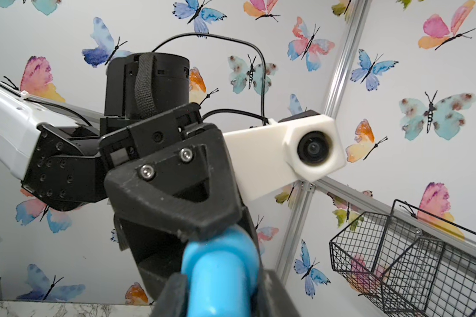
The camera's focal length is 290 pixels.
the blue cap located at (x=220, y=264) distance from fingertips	0.9 inches
